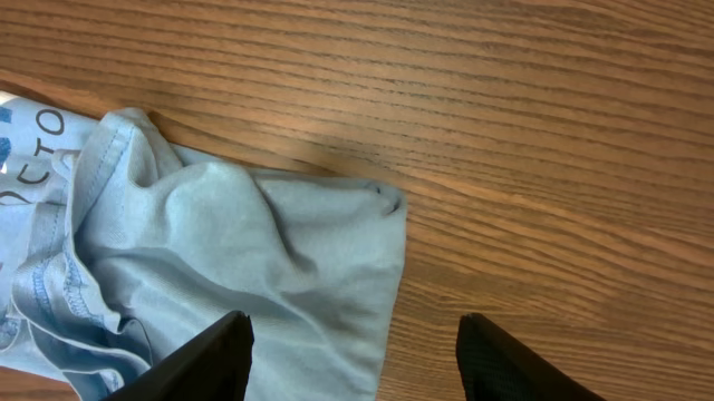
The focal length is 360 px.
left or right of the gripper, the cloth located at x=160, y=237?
Left
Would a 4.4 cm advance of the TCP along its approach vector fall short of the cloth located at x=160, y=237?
Yes
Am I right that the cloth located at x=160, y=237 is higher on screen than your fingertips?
Yes
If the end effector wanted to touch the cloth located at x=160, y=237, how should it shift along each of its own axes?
Left 11.0 cm, down 3.4 cm, forward 10.4 cm
